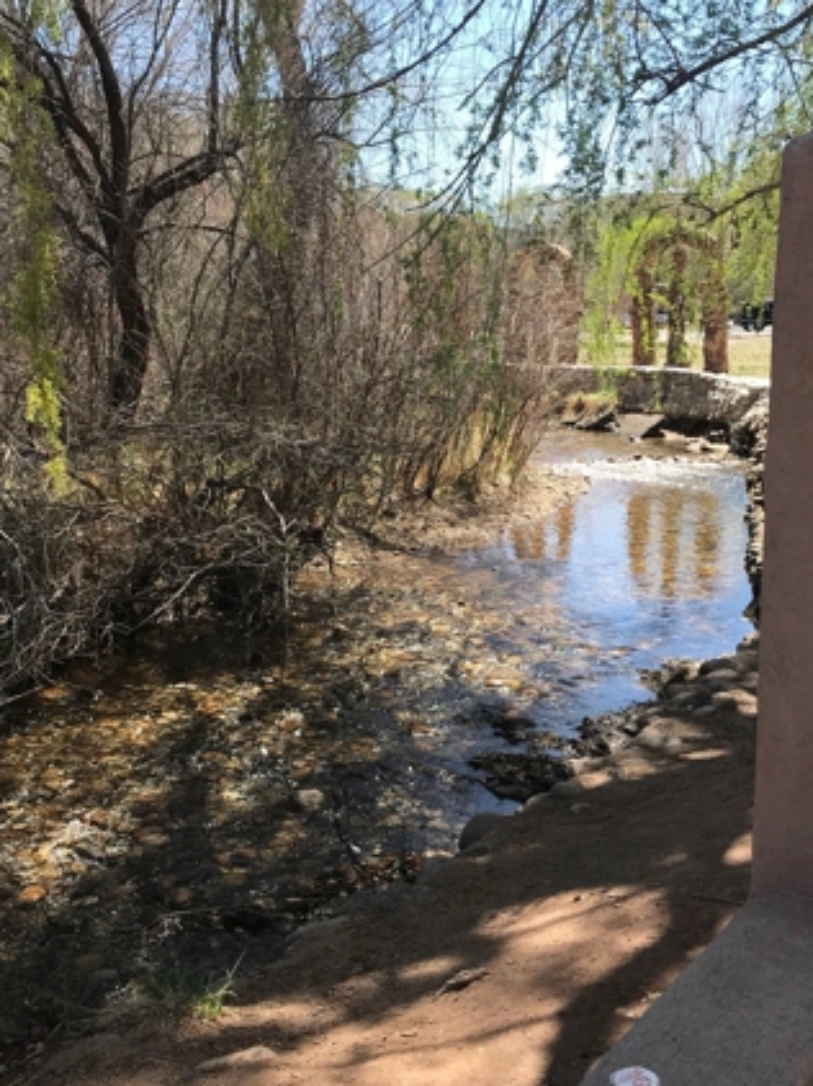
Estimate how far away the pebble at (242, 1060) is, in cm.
369.7
